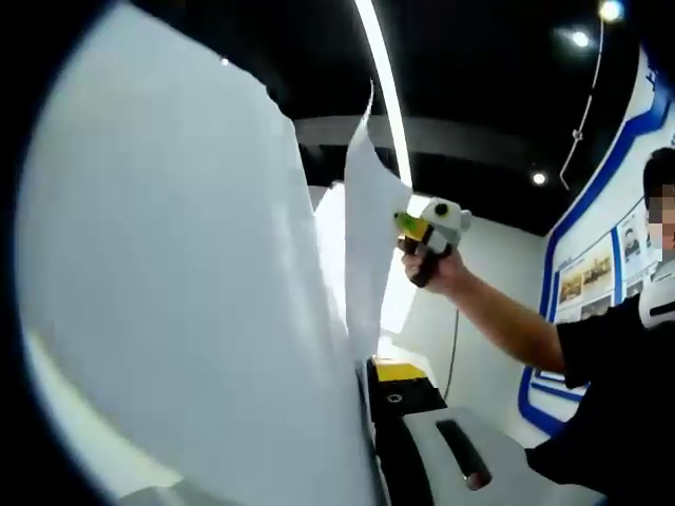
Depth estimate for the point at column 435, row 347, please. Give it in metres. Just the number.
2.12

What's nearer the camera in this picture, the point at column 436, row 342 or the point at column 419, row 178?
point at column 436, row 342

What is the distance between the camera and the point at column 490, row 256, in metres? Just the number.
2.28

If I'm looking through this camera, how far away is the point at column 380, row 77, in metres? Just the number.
1.37

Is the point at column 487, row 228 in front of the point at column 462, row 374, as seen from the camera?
Nope

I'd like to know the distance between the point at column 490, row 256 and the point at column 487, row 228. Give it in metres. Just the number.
0.39

